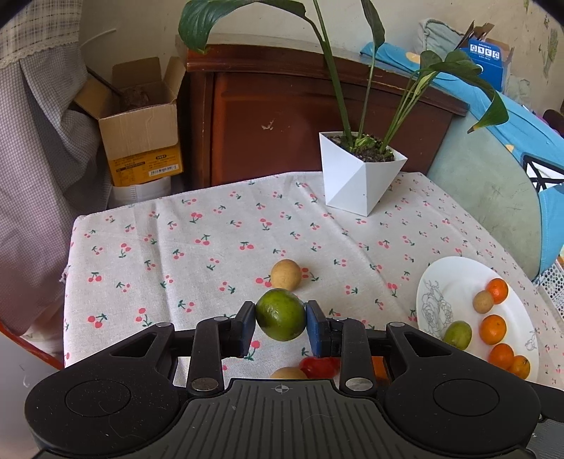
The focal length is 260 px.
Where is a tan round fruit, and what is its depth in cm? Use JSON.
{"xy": [285, 274], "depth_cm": 21.6}
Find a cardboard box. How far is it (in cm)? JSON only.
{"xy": [141, 130], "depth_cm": 32.9}
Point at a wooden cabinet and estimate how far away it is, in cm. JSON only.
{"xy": [300, 106], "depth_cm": 28.3}
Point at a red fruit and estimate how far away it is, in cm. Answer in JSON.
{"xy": [319, 366], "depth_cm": 16.9}
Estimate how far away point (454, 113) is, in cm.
37.5
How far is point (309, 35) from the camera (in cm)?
54.0
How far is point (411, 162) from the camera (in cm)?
44.3
